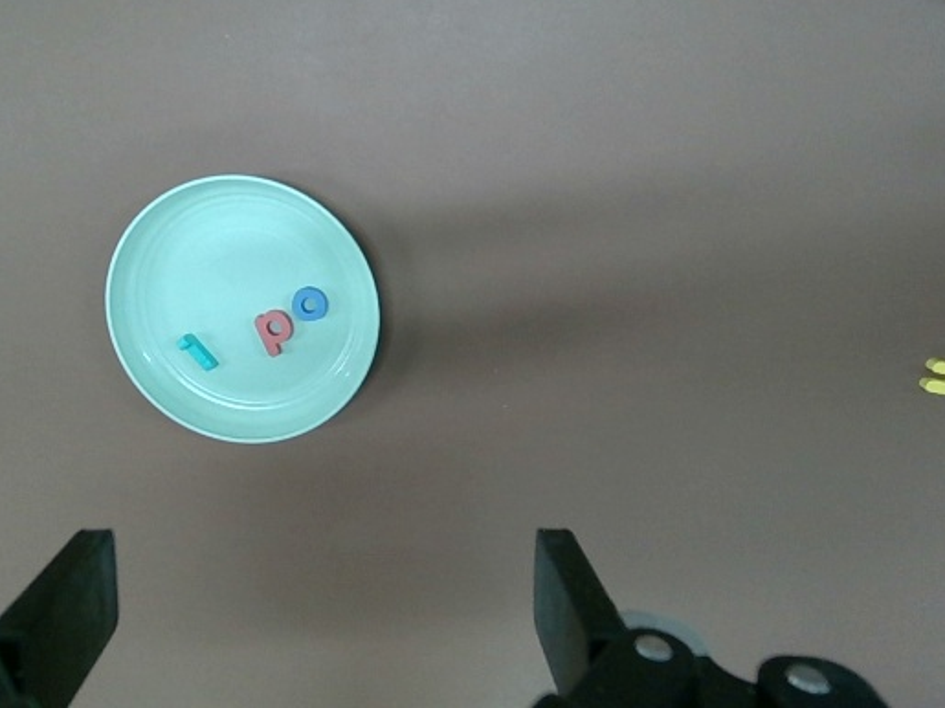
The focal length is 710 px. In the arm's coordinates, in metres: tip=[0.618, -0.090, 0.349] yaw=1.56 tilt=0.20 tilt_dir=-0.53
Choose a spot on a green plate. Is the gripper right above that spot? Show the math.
Green plate: at (226, 250)
Spot straight below the gripper: (406, 235)
Gap right in the image ≈ -0.130 m
Gap up in the image ≈ -0.009 m
Image right, in the arm's axes = (cos(yaw), sin(yaw)) = (cos(1.56), sin(1.56)) = (0.011, 1.000)
Image up, in the arm's axes = (-sin(yaw), cos(yaw)) = (-1.000, 0.011)
Move = gap right × image right + gap up × image up = -0.130 × (0.011, 1.000) + (-0.009) × (-1.000, 0.011) = (0.008, -0.130) m
Target = tip + move = (0.618, -0.090) + (0.008, -0.130) = (0.626, -0.220) m
Length of the move = √(0.008² + (-0.130)²) = 0.130 m
Lined up (within 0.02 m)? 0.130 ≥ 0.02, so no
